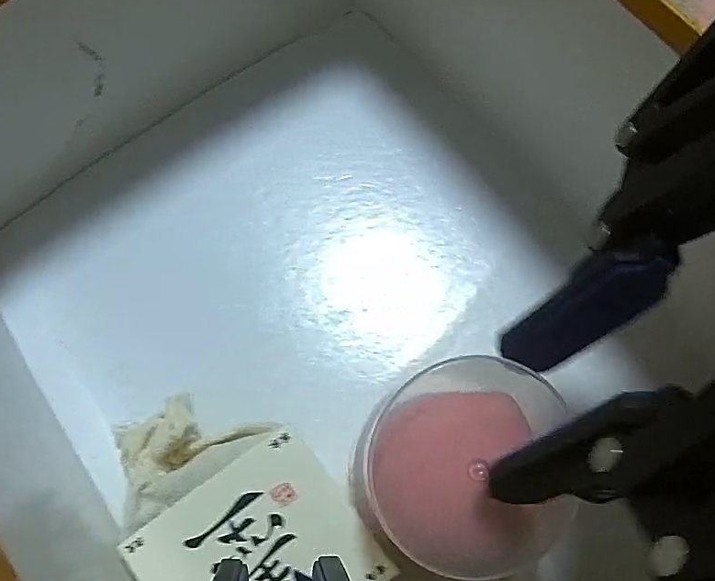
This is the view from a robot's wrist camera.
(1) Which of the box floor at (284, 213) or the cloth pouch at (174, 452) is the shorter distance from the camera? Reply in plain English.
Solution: The nearer one is the cloth pouch.
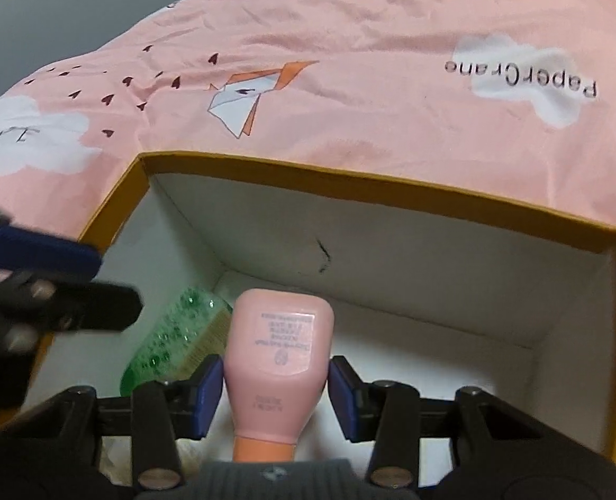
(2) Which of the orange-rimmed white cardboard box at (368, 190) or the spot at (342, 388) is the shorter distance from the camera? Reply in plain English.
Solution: The nearer one is the spot at (342, 388).
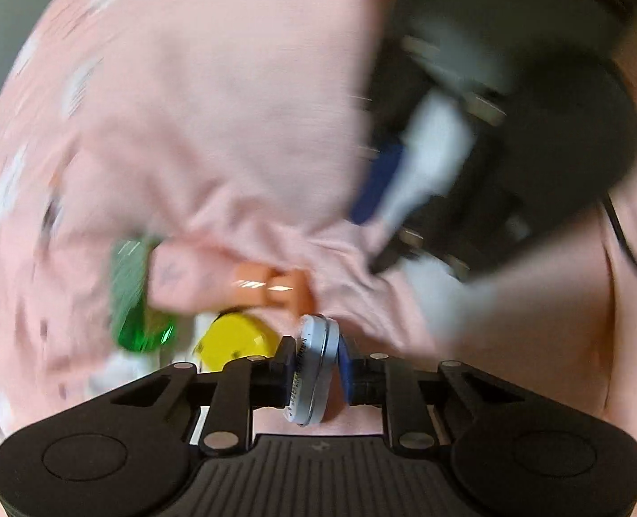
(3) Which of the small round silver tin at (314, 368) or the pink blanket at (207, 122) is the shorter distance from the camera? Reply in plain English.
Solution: The nearer one is the small round silver tin.
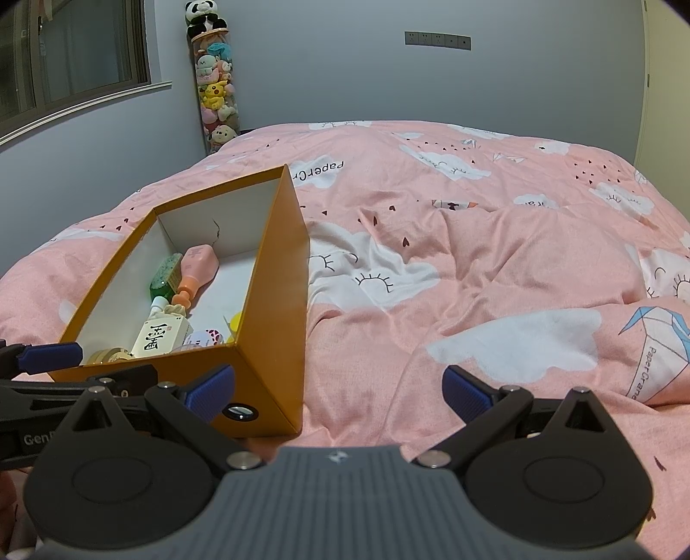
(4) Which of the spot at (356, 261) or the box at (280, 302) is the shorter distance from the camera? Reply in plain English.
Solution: The nearer one is the box at (280, 302).
